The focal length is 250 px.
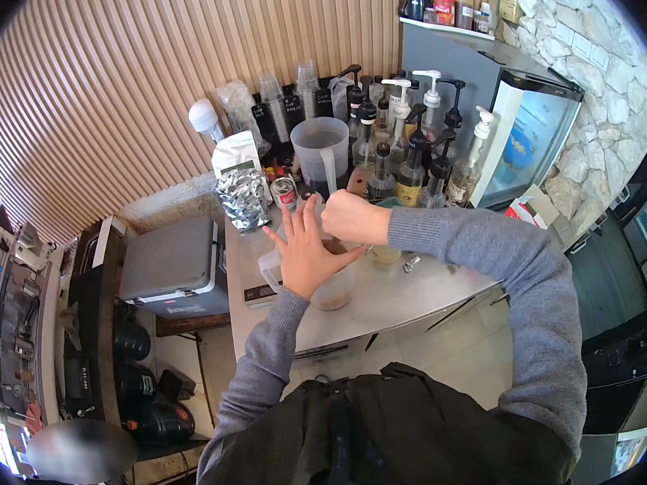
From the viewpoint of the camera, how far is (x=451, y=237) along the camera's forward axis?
0.896 feet

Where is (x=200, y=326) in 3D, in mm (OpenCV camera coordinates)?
(-637, 434, 1124)

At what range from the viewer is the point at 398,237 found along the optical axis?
1.027 ft

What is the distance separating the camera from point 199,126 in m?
0.616

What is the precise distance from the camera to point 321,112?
0.782 meters

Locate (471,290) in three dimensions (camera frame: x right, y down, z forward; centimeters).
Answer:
(45.6, 14.4, 65.6)

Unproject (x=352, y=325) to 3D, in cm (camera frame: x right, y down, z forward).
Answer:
(9.5, 27.0, 77.5)

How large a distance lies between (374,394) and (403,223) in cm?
24.1

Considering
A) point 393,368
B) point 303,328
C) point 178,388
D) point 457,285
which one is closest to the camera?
point 393,368

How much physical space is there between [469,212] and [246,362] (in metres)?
0.387

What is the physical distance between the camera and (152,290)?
777 millimetres

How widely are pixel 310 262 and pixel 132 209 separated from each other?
1.094m

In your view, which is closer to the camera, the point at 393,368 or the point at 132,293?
the point at 393,368

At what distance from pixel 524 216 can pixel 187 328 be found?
1.497 m

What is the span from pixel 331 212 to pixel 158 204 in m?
1.004

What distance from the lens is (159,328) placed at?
113.2cm

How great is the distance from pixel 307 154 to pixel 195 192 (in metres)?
0.616

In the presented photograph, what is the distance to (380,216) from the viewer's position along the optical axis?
0.336 metres

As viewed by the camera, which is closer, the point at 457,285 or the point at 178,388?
the point at 457,285

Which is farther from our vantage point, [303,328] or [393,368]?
[303,328]

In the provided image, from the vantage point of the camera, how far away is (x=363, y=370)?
138.9 cm

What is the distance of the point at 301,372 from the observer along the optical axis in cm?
131.8

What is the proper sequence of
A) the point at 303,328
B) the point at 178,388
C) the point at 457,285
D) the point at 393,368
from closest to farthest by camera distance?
the point at 393,368 < the point at 457,285 < the point at 303,328 < the point at 178,388
